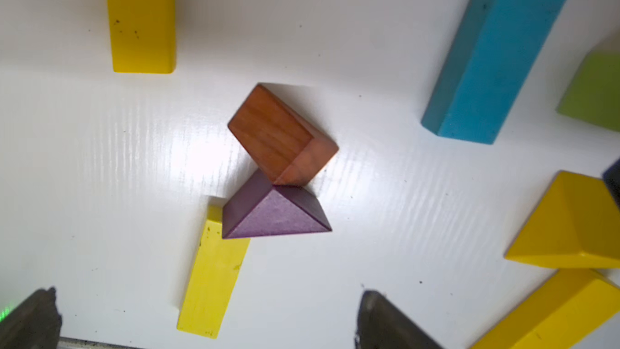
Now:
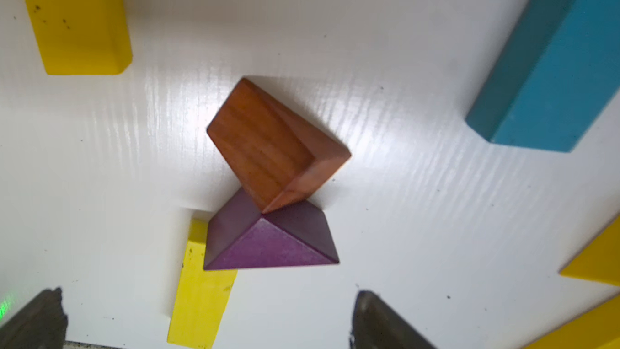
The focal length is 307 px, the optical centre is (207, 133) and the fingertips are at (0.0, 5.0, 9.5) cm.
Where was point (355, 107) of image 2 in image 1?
[341, 111]
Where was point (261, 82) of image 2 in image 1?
[272, 87]
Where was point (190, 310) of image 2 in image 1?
[201, 292]
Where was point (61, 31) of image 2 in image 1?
[132, 39]
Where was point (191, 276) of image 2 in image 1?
[207, 254]
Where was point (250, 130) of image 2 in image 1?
[264, 122]
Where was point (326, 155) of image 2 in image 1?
[322, 139]
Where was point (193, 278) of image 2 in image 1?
[208, 257]
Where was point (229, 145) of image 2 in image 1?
[246, 134]
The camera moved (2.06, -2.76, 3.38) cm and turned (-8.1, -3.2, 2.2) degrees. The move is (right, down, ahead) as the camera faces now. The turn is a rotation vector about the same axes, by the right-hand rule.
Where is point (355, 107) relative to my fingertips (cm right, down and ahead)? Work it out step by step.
Match in image 1: (341, 111)
Lens distortion: small
With the camera's turn undone = (341, 111) rotated by (8.1, 3.2, -2.2) degrees = (363, 60)
Parallax in y = 60 - 107 = -47 px
Pixels from centre = 60 - 133 = -73 px
Depth = (focal length * move down - pixels from centre * move ahead) / parallax = (307 * (-2.76) - (-73) * 3.38) / (-47) = (-847.32 - (-246.74)) / (-47) = -600.58 / (-47) = 12.8 cm
Right of the camera = (x - centre x) * depth / focal length = (355 - 207) * 12.8 / 307 = 6.2 cm
Down from the camera = (y - centre y) * depth / focal length = (107 - 133) * 12.8 / 307 = -1.1 cm
From the fingertips = (right, down, depth) - fingertips = (6.2, -1.1, 12.8) - (0.0, 5.0, 9.5) = (6.2, -6.1, 3.3) cm
Is that point where the fingertips would close? no
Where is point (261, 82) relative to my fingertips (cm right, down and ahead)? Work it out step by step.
Match in image 1: (272, 87)
Lens distortion: small
With the camera's turn undone = (272, 87) rotated by (8.1, 3.2, -2.2) degrees = (290, 37)
Parallax in y = 37 - 82 = -45 px
Pixels from centre = 37 - 133 = -96 px
Depth = (focal length * move down - pixels from centre * move ahead) / parallax = (307 * (-2.76) - (-96) * 3.38) / (-45) = (-847.32 - (-324.48)) / (-45) = -522.84 / (-45) = 11.6 cm
Right of the camera = (x - centre x) * depth / focal length = (261 - 207) * 11.6 / 307 = 2.0 cm
Down from the camera = (y - centre y) * depth / focal length = (82 - 133) * 11.6 / 307 = -1.9 cm
From the fingertips = (right, down, depth) - fingertips = (2.0, -1.9, 11.6) - (0.0, 5.0, 9.5) = (2.0, -6.9, 2.1) cm
Is that point where the fingertips would close? no
